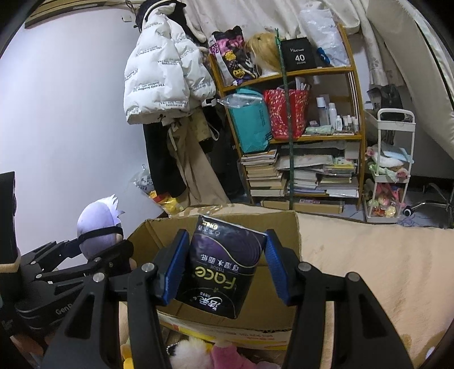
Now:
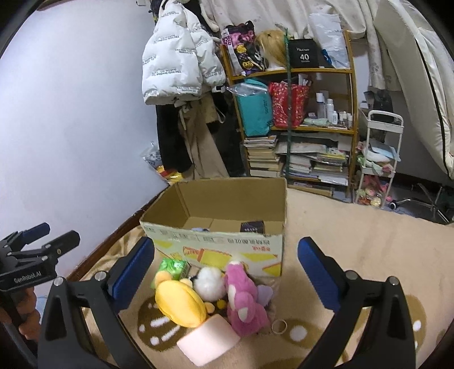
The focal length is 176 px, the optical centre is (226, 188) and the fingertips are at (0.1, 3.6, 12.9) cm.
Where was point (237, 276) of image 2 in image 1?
[226, 364]
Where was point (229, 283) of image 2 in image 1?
[215, 368]
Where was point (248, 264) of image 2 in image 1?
[243, 343]
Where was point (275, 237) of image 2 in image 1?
[281, 332]
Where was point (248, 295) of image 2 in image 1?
out of view
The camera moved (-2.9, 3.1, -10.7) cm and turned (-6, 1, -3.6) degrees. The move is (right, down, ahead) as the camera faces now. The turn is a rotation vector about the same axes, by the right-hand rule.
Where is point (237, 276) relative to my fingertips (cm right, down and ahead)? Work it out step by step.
In image 1: (226, 364)
Lens distortion: too large to triangulate
Estimated depth ≈ 23.0 cm
Right of the camera ≈ 1.7 cm
Down from the camera ≈ 12.7 cm
From the fingertips = (right, down, depth) − fingertips = (1.7, 12.7, 23.0) − (0.1, 3.6, 12.9) = (1.6, 9.1, 10.1) cm
Between the fingers? no
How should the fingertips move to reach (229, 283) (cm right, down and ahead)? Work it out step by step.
In image 1: (215, 368)
Lens distortion: too large to triangulate
Estimated depth ≈ 23.0 cm
Right of the camera ≈ 0.4 cm
Down from the camera ≈ 13.9 cm
From the fingertips = (right, down, depth) − fingertips = (0.4, 13.9, 23.0) − (0.1, 3.6, 12.9) = (0.3, 10.3, 10.1) cm
Between the fingers? no
